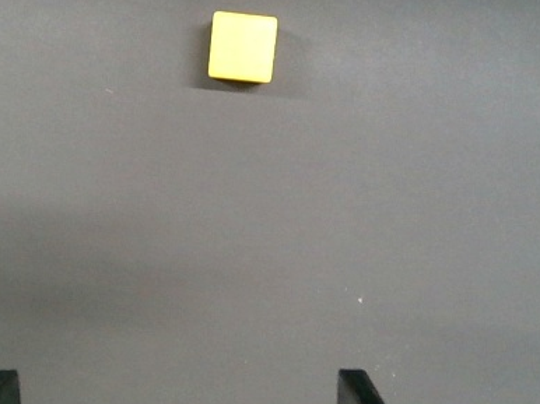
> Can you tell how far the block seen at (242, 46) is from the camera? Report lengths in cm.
42.1 centimetres
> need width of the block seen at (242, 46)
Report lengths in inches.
2.1 inches
